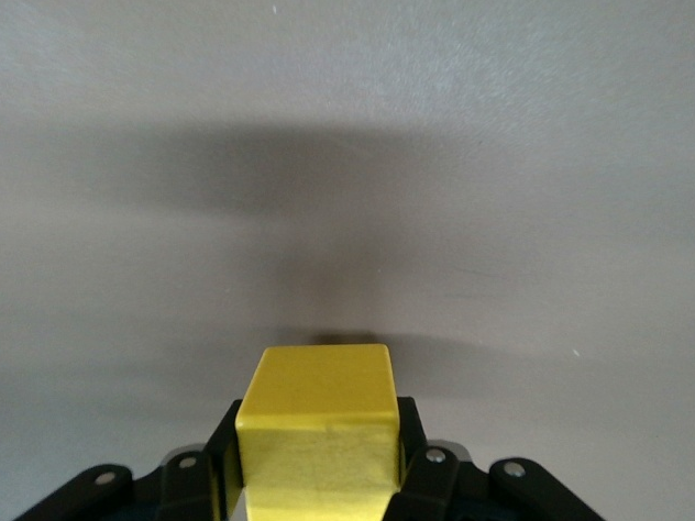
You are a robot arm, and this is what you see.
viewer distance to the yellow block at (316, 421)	0.122 m
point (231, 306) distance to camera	0.183 m
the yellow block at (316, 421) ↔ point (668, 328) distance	0.153 m
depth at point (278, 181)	0.166 m
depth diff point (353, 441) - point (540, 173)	-0.036 m
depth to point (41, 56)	0.157 m
